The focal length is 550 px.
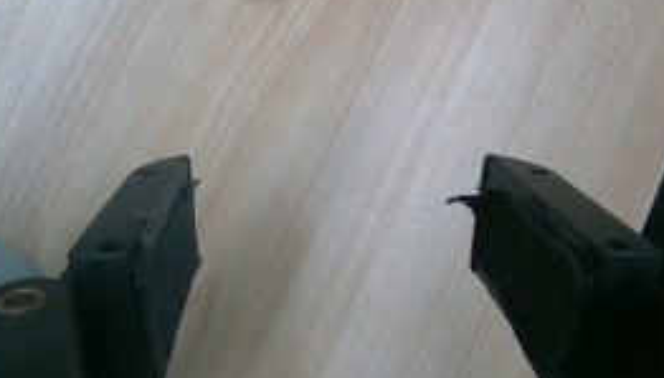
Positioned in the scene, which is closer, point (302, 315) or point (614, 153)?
point (302, 315)

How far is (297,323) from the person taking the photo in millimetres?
166

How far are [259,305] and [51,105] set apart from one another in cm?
8.4

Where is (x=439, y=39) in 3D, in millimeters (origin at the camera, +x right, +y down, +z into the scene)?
(34, -48, 182)

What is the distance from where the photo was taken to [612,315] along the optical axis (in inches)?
3.10

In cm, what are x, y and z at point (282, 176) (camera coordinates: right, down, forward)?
(-1.5, -0.4, 16.7)

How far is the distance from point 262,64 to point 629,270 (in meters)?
0.12

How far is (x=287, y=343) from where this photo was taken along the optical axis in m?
0.16

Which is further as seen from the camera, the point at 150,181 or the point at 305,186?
the point at 305,186

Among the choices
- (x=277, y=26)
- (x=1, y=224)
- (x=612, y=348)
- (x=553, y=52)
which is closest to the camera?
(x=612, y=348)

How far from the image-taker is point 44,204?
15.2cm

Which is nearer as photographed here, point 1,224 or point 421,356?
point 1,224

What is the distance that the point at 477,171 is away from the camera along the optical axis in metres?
0.18

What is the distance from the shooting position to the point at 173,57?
0.16 m

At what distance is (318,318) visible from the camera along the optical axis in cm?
16.7

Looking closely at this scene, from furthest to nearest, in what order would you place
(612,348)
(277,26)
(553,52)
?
(553,52) > (277,26) > (612,348)

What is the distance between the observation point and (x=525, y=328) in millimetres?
95

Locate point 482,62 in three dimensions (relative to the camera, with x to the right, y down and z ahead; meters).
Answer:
(0.049, -0.041, 0.185)

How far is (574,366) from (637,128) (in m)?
0.14

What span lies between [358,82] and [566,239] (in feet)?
0.34

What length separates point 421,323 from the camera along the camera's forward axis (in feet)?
0.57

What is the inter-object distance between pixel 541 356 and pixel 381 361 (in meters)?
0.09
